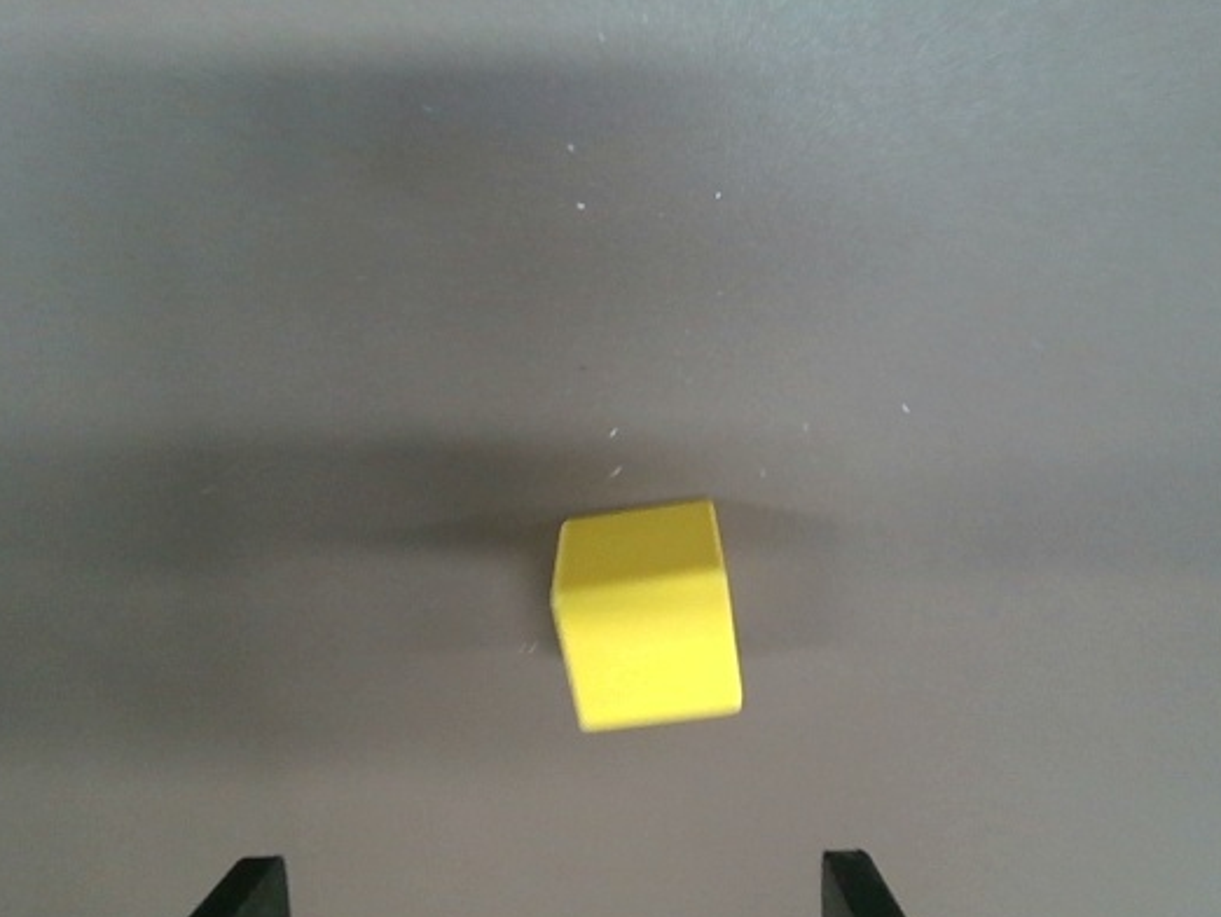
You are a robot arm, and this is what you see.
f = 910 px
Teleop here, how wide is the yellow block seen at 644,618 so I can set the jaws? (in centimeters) Roughly 5.1 centimeters.
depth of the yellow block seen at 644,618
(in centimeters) Roughly 26.6 centimeters.
